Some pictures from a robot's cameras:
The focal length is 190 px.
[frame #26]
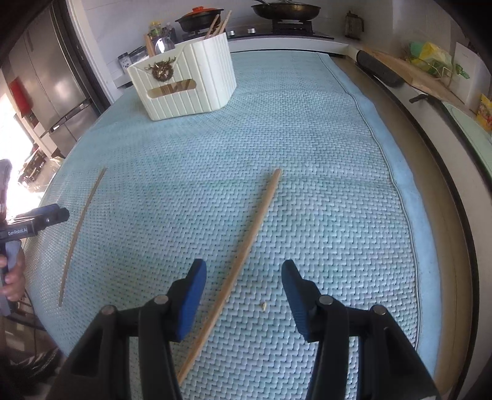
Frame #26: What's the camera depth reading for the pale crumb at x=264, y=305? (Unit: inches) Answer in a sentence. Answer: Seen from the camera, the pale crumb at x=264, y=305 lies at a depth of 5.1 inches.
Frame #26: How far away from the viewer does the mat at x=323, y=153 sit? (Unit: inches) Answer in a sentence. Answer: The mat at x=323, y=153 lies at roughly 7.7 inches from the camera.
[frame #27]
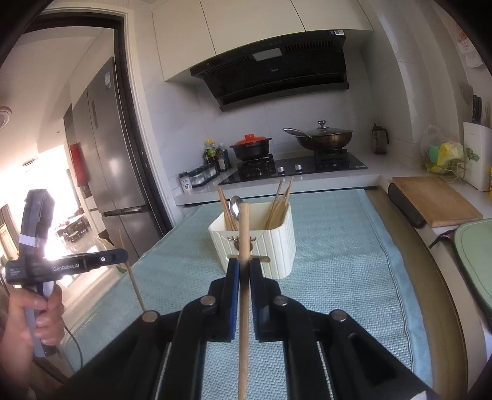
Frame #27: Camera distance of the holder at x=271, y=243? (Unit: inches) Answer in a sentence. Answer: The camera sees the holder at x=271, y=243 at a depth of 13.5 inches.
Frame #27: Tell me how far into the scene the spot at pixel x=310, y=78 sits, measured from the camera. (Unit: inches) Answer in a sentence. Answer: Relative to the camera, the spot at pixel x=310, y=78 sits at a depth of 34.6 inches.
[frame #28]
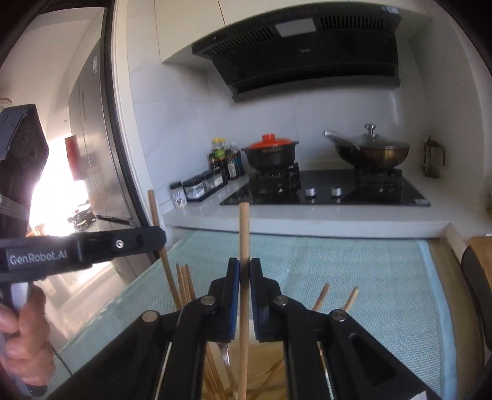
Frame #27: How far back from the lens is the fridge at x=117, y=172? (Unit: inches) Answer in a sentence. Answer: The fridge at x=117, y=172 appears at a camera distance of 41.0 inches.
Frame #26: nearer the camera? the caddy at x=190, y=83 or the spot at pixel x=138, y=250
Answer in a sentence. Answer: Checking the caddy at x=190, y=83 against the spot at pixel x=138, y=250, the one with less depth is the spot at pixel x=138, y=250.
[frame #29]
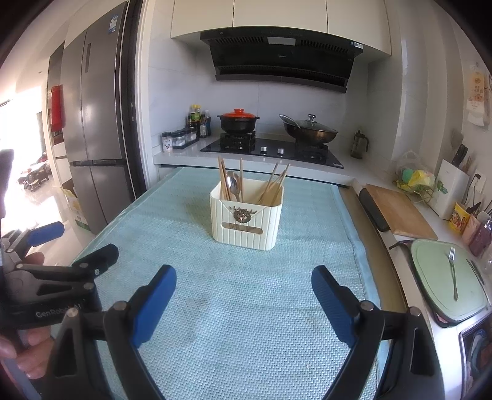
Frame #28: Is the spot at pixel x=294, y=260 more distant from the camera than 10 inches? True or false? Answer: True.
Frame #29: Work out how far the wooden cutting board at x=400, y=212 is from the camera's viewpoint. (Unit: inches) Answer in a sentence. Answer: The wooden cutting board at x=400, y=212 appears at a camera distance of 18.5 inches.
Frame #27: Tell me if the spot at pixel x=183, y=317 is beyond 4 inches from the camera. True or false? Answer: False.
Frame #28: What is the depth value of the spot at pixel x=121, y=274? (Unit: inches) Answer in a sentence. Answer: Looking through the camera, the spot at pixel x=121, y=274 is about 62.3 inches away.
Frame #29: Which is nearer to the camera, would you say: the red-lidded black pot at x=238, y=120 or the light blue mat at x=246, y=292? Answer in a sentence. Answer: Between the red-lidded black pot at x=238, y=120 and the light blue mat at x=246, y=292, the one that comes first in depth is the light blue mat.
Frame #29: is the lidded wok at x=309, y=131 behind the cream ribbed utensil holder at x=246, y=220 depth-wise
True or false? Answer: True.
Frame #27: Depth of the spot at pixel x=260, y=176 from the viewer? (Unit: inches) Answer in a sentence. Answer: The scene depth at the spot at pixel x=260, y=176 is 37.3 inches.
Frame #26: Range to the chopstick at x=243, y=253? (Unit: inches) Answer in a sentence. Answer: Looking through the camera, the chopstick at x=243, y=253 is about 6.0 inches away.
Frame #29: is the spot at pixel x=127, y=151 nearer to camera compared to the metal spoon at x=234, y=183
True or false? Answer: False.
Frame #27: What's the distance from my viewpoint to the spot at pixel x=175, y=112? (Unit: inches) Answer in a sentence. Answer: The depth of the spot at pixel x=175, y=112 is 41.0 inches.
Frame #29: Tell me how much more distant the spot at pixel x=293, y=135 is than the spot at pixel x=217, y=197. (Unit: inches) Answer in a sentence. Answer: How much farther the spot at pixel x=293, y=135 is than the spot at pixel x=217, y=197 from the camera: 19.9 inches.
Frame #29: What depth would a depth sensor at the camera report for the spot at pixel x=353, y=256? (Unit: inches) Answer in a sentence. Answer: The picture puts the spot at pixel x=353, y=256 at a depth of 17.2 inches.
